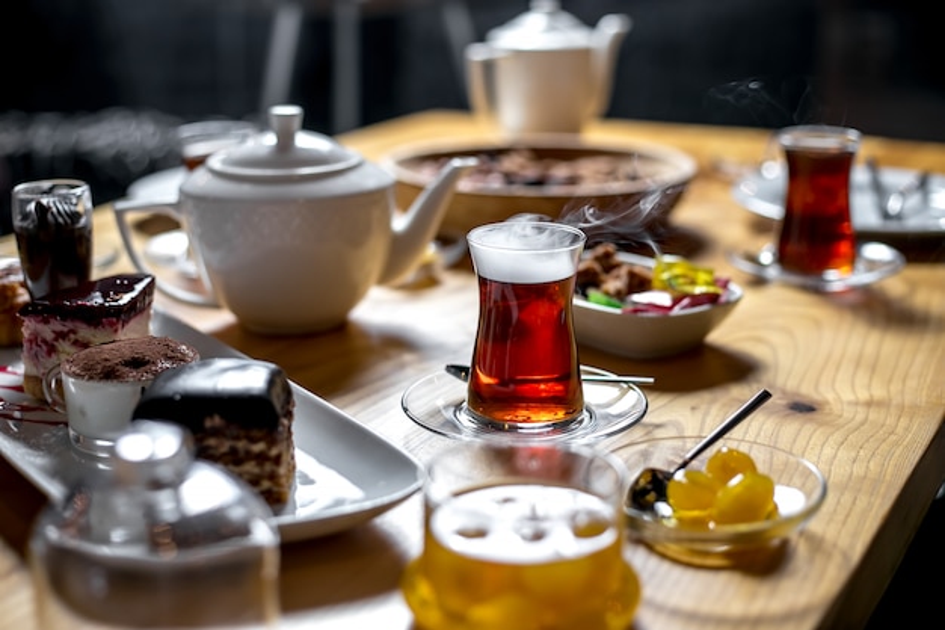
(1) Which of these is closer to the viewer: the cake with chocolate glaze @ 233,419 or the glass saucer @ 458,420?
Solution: cake with chocolate glaze
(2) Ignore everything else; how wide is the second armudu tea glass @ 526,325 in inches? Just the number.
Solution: 1.8
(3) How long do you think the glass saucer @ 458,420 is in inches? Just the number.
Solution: 4.7
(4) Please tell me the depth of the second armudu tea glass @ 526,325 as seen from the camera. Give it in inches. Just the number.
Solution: 32.2
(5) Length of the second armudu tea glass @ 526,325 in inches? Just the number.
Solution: 3.9
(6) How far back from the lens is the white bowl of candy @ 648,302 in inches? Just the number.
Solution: 36.7
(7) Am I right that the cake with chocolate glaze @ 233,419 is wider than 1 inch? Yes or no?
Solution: yes
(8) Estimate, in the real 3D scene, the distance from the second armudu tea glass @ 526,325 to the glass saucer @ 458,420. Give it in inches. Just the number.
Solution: 2.2
